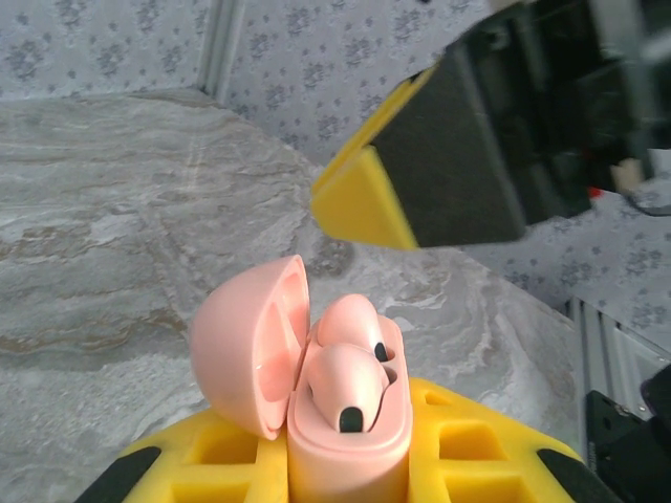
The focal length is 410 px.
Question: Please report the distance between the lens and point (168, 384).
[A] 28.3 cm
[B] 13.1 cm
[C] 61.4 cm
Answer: A

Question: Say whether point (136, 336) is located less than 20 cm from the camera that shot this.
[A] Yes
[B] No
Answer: B

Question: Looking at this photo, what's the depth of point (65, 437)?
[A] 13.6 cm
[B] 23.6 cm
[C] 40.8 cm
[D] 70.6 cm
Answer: B

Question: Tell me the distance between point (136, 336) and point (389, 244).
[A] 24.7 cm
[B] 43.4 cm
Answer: A

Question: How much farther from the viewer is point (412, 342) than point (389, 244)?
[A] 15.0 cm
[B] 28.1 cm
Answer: B

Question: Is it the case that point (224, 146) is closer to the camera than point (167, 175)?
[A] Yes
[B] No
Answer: B

